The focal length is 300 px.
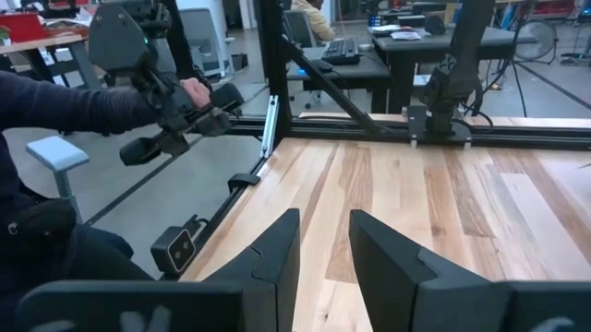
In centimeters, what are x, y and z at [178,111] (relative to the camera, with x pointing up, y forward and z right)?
(8.0, 41.9, -16.5)

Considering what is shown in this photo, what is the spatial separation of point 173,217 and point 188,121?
1662 mm

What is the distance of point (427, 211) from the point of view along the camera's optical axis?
468mm

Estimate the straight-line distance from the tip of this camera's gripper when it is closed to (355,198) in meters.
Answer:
0.416

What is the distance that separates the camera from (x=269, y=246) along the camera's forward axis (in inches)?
2.94

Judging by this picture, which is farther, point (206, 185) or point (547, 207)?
point (206, 185)

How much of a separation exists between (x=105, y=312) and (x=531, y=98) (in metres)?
4.059

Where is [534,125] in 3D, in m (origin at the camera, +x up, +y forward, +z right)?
(0.098, 0.689, 0.552)

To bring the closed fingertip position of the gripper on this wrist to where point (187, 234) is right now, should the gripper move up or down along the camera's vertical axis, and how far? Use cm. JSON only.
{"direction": "down", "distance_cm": 7.2}

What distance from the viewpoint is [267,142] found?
675 mm

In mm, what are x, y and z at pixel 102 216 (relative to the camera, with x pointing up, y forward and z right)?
(-320, 1970, -1287)

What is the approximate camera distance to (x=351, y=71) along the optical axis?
1040 mm

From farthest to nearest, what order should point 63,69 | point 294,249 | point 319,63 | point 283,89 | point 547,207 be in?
point 63,69 → point 319,63 → point 283,89 → point 547,207 → point 294,249

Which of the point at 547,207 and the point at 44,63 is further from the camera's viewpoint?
the point at 44,63

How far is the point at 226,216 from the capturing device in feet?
1.631

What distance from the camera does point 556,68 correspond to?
3.953 meters

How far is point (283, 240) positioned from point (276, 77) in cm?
64.9

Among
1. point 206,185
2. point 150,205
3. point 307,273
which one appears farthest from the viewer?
point 206,185

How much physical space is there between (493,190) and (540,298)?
556 mm

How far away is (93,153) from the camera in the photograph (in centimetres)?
285.6

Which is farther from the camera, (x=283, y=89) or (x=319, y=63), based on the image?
(x=319, y=63)

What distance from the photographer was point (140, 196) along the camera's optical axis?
2.147 m

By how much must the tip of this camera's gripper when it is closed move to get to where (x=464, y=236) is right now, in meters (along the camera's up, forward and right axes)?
(-0.078, 0.308, 0.224)

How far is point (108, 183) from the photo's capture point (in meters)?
2.346

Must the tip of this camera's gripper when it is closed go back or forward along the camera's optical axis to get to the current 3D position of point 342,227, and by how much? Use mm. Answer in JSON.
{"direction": "forward", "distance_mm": 345}

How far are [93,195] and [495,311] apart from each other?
266.6cm

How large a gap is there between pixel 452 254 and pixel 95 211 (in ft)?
7.456
